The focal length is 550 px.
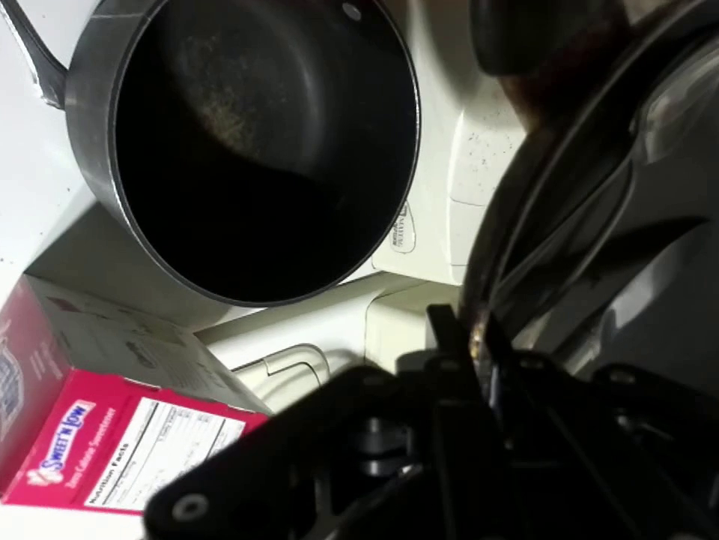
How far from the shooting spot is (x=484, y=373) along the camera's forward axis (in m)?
0.137

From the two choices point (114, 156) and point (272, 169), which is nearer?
point (114, 156)

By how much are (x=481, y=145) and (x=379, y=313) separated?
0.591ft

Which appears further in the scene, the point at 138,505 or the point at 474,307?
the point at 138,505

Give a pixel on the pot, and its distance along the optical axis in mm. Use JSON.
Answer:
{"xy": [255, 151], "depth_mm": 399}

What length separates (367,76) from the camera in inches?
14.08

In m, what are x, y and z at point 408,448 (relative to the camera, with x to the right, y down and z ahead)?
(0.011, 0.041, 0.124)

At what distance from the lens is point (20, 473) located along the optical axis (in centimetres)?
22.6

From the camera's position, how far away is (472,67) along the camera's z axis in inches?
16.15

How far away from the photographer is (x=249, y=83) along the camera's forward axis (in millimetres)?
380

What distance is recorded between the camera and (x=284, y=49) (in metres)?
0.383

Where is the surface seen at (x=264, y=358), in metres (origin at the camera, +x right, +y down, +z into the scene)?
(-0.081, 0.076, 0.467)

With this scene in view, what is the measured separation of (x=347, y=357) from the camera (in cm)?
53.9

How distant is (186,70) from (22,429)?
0.230 meters

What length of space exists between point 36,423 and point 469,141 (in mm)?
349

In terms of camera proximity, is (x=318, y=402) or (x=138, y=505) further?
(x=138, y=505)

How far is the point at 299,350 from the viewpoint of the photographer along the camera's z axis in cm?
49.0
